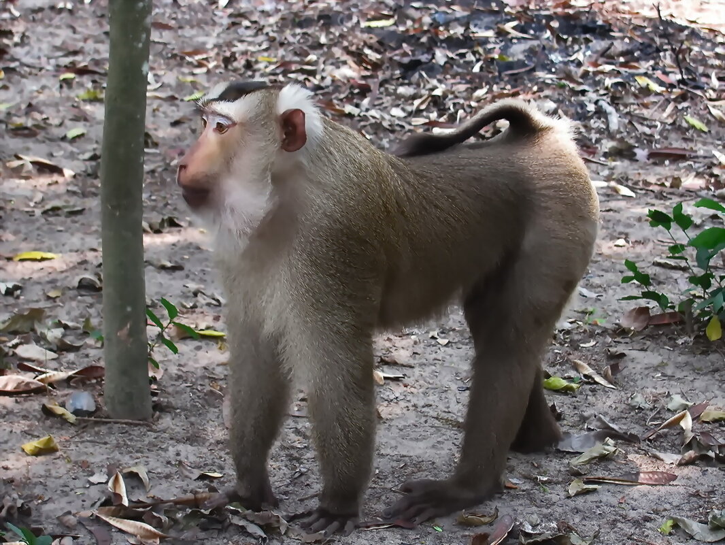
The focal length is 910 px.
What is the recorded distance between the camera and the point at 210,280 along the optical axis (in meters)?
5.73

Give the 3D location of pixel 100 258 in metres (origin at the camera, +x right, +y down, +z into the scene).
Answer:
(-1.64, -0.09, 5.72)

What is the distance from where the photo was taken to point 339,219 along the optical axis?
3.37 metres

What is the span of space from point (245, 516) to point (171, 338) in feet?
5.64

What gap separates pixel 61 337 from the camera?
15.7 feet

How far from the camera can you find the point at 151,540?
3.34m

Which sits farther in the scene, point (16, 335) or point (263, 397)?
point (16, 335)

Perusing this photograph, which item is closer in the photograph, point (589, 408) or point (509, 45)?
point (589, 408)

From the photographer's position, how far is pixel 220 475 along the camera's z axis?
3.95 m

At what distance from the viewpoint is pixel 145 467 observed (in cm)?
382

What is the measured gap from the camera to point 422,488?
386 cm

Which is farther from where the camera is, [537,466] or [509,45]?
[509,45]

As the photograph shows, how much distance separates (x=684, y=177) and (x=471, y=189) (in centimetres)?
462

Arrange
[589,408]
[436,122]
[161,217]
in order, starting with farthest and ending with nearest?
1. [436,122]
2. [161,217]
3. [589,408]

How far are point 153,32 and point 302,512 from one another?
24.0 ft

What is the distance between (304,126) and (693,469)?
2362mm

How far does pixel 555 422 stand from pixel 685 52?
6900mm

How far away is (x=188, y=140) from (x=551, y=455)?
4515 millimetres

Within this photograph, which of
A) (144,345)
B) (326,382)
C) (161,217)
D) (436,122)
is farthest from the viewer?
(436,122)

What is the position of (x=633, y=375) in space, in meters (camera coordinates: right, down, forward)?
(1.51, 0.57, 5.07)

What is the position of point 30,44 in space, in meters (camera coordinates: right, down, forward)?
(-3.29, -2.26, 9.04)

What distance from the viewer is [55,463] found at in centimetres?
376

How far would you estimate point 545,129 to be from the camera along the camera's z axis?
428 centimetres
